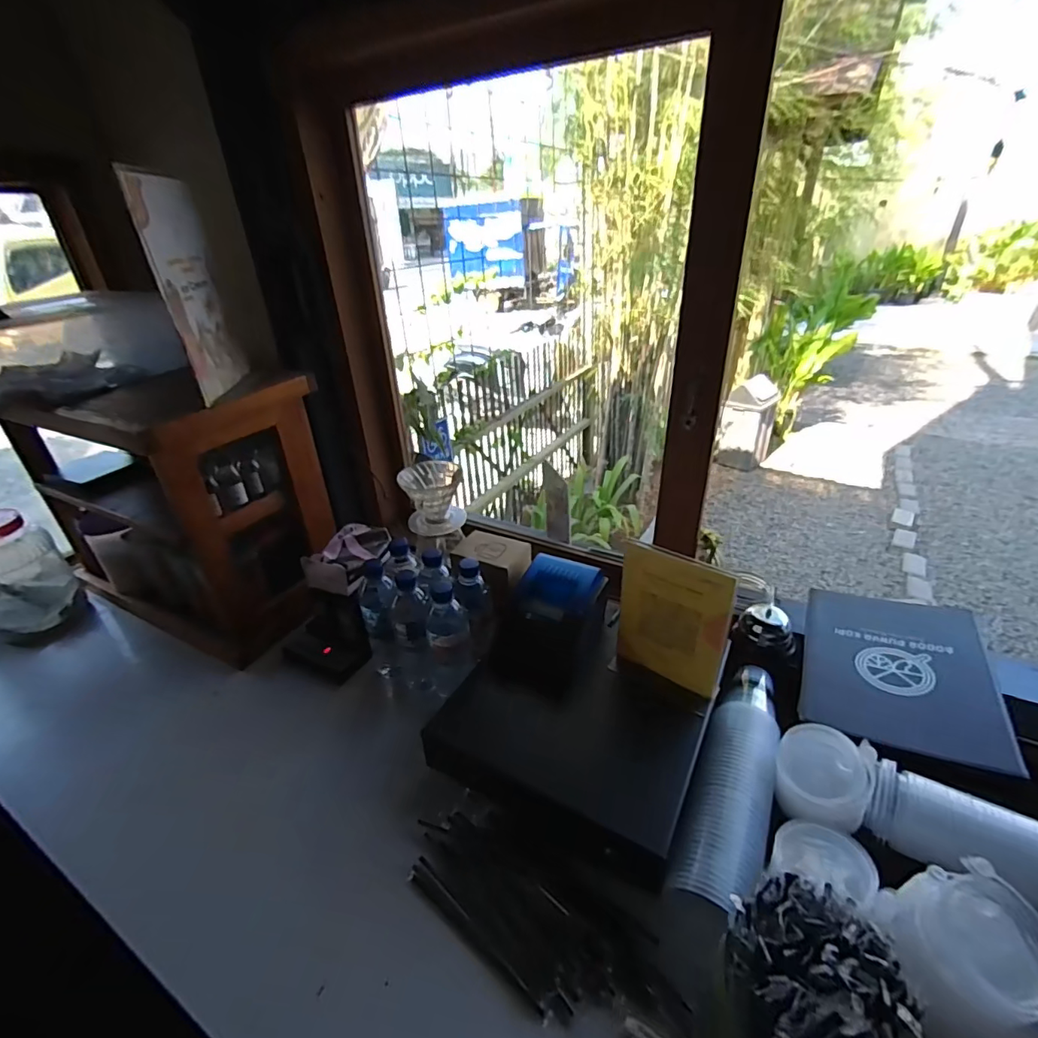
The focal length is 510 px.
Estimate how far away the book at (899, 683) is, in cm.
75.5
